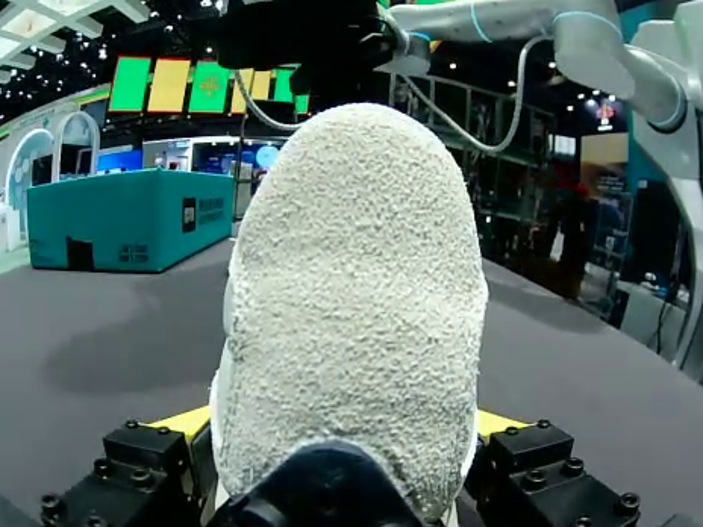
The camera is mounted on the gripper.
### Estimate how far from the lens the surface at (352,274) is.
66 millimetres

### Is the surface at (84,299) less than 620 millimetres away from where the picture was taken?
Yes

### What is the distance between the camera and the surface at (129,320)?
233 millimetres

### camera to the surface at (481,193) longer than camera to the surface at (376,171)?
Yes

